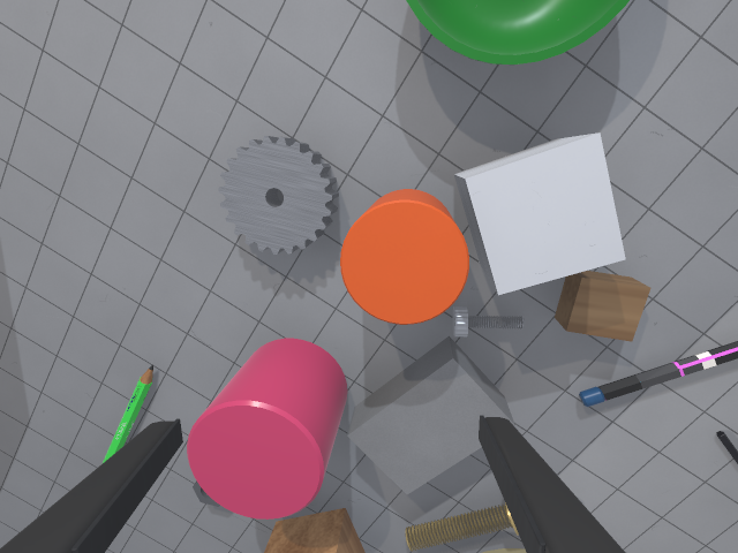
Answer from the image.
What is the distance between the camera and the cylinder @ 405,258?
Answer:
13.7 cm.
What is the distance between the camera and the point at 345,474?
Answer:
23.0 cm.
What is the distance between the camera and the point at 620,479?
Answer:
21.1 cm.
